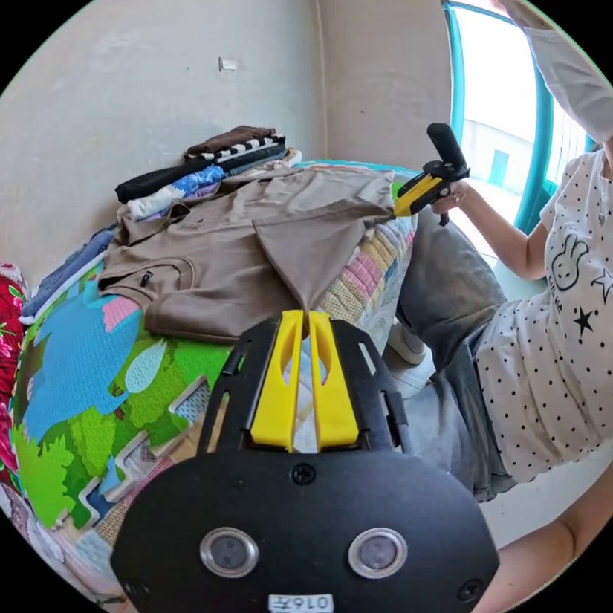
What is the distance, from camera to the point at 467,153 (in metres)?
1.356

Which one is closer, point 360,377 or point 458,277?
point 360,377

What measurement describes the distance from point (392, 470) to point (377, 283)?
0.393 m

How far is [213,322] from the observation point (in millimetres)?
239

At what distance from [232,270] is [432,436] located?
445 mm

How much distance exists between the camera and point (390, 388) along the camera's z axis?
7.3cm

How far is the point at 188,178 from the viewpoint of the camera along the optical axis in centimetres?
67.8

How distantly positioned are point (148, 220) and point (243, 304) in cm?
62.0

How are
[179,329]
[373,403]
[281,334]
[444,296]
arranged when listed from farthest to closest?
[444,296] → [179,329] → [281,334] → [373,403]

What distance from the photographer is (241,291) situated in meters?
0.288

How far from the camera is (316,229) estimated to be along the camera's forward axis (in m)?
0.385

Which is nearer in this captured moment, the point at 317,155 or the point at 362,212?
the point at 362,212

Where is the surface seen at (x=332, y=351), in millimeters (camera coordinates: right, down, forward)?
(12, 20, 91)

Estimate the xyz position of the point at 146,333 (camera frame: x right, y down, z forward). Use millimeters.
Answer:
(-234, 38, 251)

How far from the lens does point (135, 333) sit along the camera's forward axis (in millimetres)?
250

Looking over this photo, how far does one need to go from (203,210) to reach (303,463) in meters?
0.765

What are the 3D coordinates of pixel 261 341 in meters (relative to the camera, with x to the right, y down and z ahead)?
(-0.021, 0.016, 0.096)

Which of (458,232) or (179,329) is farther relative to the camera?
(458,232)

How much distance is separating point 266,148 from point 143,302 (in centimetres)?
101.5

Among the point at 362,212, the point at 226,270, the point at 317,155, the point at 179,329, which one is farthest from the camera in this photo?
the point at 317,155

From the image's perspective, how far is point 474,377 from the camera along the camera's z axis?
0.311 meters

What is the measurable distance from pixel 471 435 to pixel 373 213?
48.3cm

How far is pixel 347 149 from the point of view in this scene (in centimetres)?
195.6
